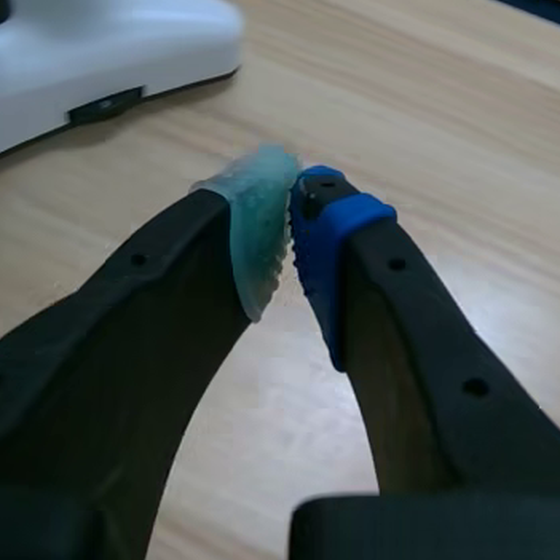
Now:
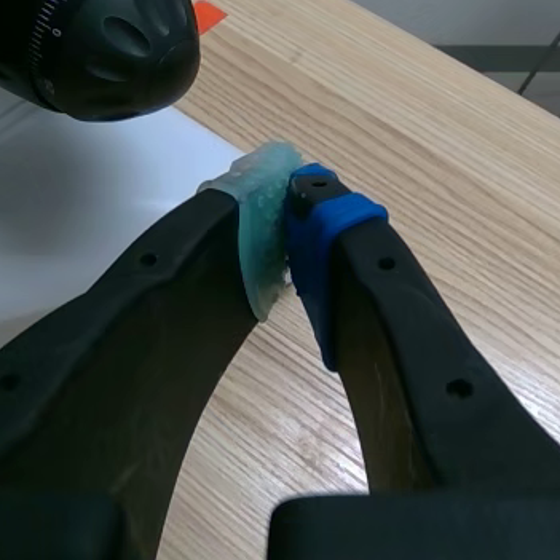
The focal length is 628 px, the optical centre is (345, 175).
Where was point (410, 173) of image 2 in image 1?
[306, 10]
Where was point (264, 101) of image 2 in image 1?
out of view
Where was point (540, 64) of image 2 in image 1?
out of view
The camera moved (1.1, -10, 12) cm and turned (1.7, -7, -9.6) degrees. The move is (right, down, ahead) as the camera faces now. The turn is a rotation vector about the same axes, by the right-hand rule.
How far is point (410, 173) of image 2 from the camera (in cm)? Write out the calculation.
Match in image 1: (306, 10)
Lens distortion: small
Without the rotation = (306, 10) rotated by (-1.7, 7, 9.6) degrees = (409, 32)
Disparity in y = 32 − 173 = -141 px
Pixels from centre = 32 − 175 = -143 px
Depth = (focal length × move down − pixels from centre × move ahead) / disparity = (628 × (-10) − (-143) × 12) / (-141) = (-6280 − (-1716)) / (-141) = -4564 / (-141) = 32.4 cm
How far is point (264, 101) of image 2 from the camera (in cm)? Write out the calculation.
Match in image 1: out of view, so can't triangulate
Depth by eye ≈ 33.1 cm
